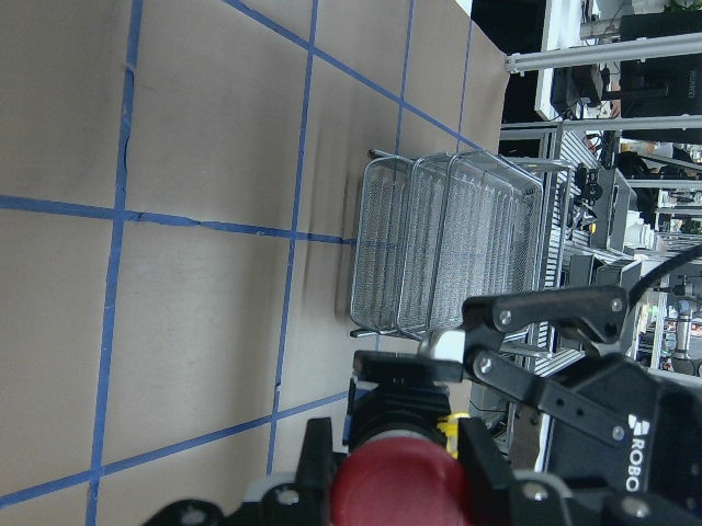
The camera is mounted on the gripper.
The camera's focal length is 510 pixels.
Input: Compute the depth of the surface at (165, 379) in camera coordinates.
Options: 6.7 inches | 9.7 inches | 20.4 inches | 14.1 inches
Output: 20.4 inches
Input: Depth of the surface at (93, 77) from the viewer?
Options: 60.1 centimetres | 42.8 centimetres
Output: 42.8 centimetres
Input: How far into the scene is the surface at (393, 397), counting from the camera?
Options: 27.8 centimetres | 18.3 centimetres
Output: 18.3 centimetres
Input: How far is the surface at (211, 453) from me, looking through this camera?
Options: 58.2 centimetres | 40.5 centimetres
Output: 58.2 centimetres
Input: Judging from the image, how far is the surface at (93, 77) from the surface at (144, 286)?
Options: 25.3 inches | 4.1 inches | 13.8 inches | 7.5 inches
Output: 7.5 inches
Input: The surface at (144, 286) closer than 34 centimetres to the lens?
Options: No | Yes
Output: No
